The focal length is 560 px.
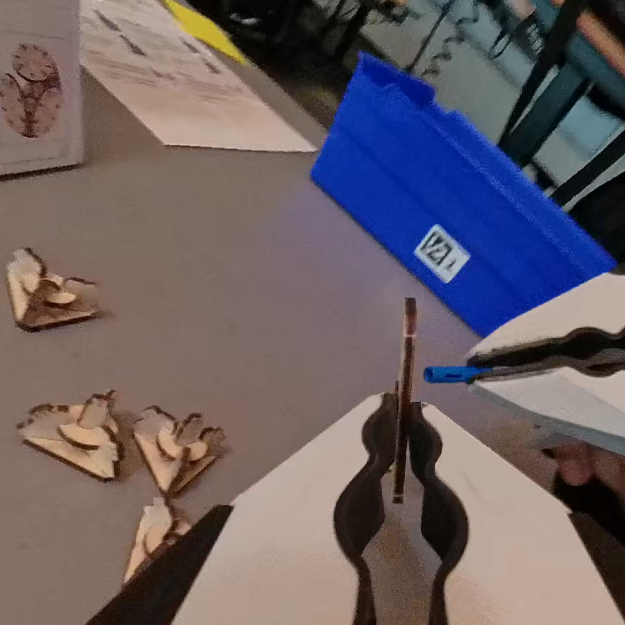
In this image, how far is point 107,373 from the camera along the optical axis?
0.234 meters

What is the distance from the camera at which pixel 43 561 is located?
16.3 cm

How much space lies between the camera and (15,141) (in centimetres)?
29.7

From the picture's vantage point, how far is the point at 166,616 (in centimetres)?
7.2

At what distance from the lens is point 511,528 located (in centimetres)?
8.0

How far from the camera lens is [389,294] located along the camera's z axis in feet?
1.476

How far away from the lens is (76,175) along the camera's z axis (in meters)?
0.334

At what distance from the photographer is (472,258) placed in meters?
0.485
